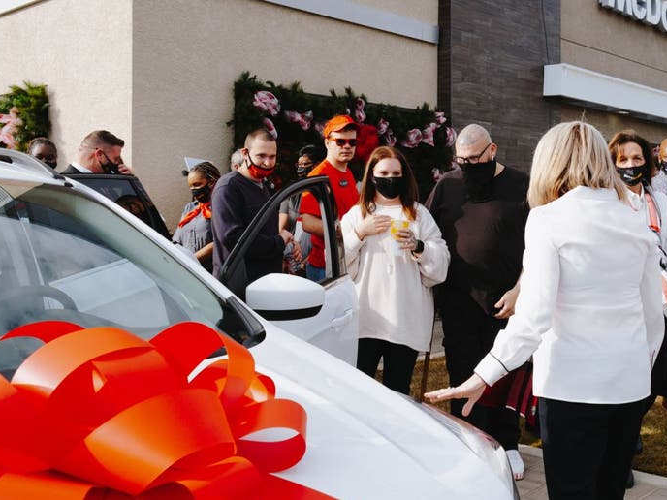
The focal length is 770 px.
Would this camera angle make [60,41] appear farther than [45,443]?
Yes

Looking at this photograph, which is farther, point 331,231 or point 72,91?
point 72,91

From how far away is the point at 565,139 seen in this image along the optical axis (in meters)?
2.74

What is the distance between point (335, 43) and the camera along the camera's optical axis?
995cm

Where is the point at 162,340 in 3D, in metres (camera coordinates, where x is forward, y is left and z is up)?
(1.67, 0.37, -0.19)

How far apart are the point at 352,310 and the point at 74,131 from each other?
19.6 ft

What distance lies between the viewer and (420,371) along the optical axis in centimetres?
675

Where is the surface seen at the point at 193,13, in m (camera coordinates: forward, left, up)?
(8.40, 1.52, 2.57)

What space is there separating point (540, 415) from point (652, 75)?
15.3m

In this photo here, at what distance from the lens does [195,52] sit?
843 centimetres

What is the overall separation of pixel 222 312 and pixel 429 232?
2.25m

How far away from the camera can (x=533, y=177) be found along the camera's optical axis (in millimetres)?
2850

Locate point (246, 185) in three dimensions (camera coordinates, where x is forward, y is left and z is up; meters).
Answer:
(4.34, 0.49, 0.36)

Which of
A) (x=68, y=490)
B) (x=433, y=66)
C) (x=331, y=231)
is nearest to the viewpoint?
(x=68, y=490)

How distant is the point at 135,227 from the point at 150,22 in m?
6.04

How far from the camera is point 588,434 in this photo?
8.87ft

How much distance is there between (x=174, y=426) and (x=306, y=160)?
6416 millimetres

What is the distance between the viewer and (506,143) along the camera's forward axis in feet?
40.5

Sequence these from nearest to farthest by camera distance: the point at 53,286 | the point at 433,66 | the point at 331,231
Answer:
the point at 53,286 < the point at 331,231 < the point at 433,66

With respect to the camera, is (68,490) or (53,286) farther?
(53,286)

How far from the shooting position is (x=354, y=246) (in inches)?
172

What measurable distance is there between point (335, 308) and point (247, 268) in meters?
0.56

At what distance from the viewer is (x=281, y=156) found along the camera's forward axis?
9.05 metres
